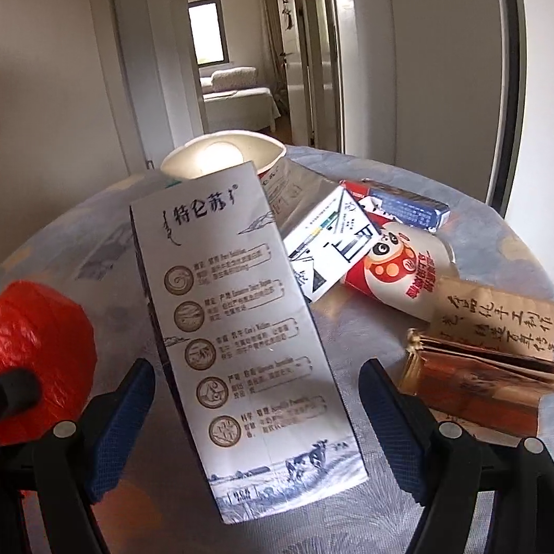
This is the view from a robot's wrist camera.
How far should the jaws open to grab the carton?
51 millimetres
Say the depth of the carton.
106 millimetres
